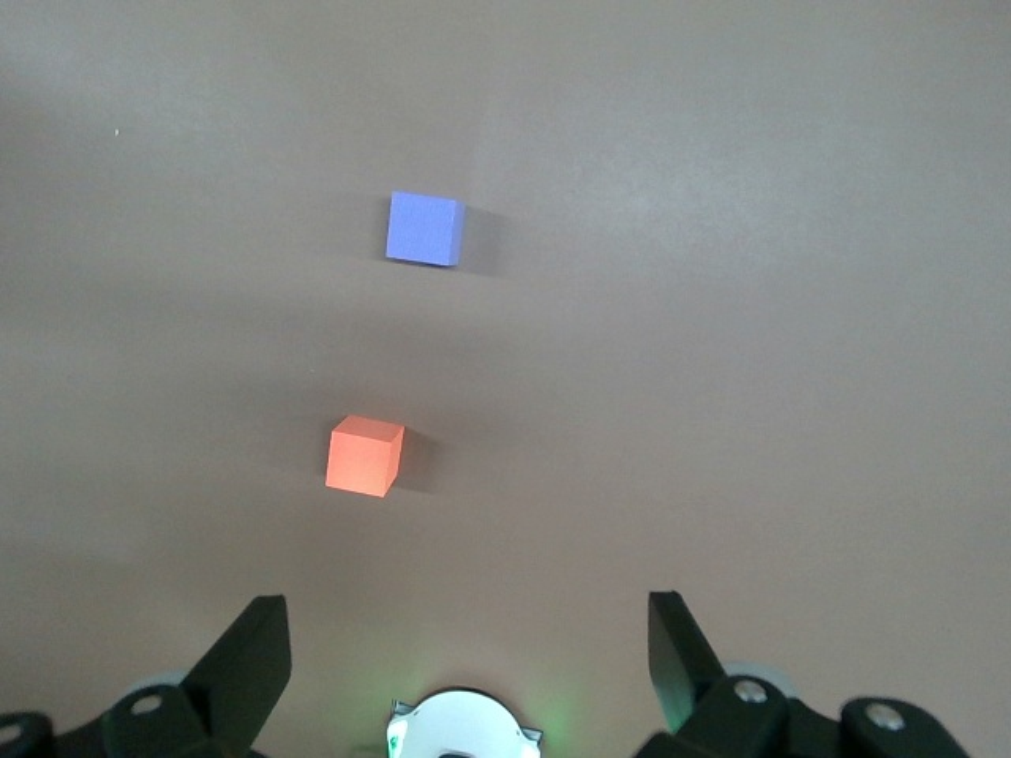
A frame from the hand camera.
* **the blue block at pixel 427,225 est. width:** 67 millimetres
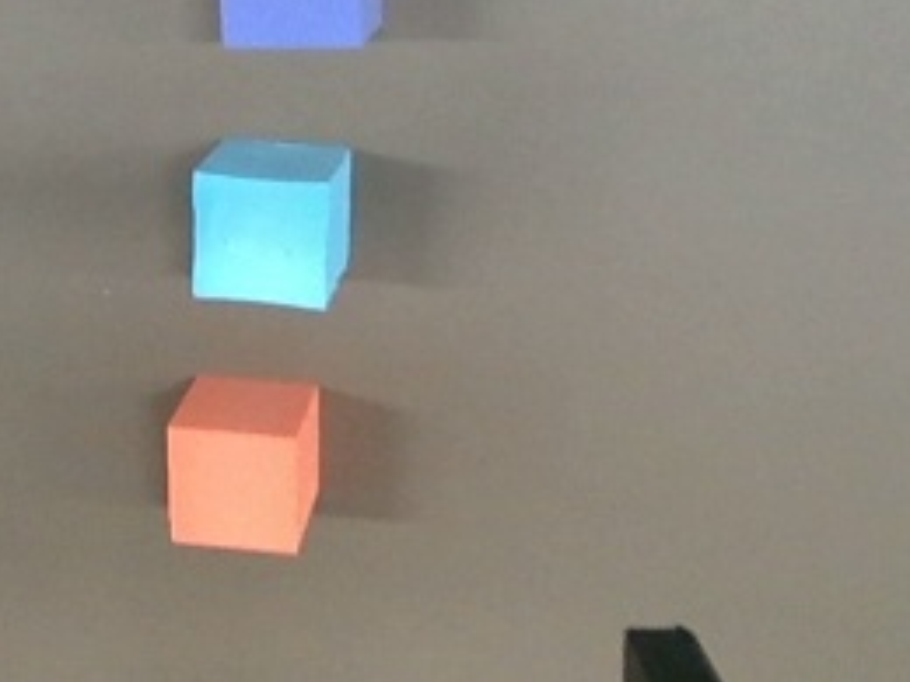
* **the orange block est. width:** 71 millimetres
